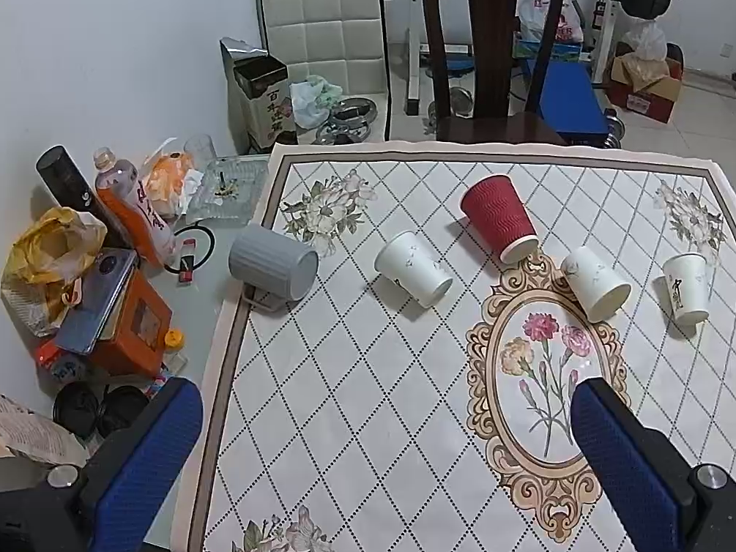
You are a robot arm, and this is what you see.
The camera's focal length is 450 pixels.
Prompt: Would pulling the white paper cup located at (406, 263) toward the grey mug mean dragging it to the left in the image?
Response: Yes.

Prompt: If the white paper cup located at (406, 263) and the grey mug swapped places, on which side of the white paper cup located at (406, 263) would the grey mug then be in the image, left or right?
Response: Right.

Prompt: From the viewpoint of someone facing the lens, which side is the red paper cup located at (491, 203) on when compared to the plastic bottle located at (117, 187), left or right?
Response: Left.

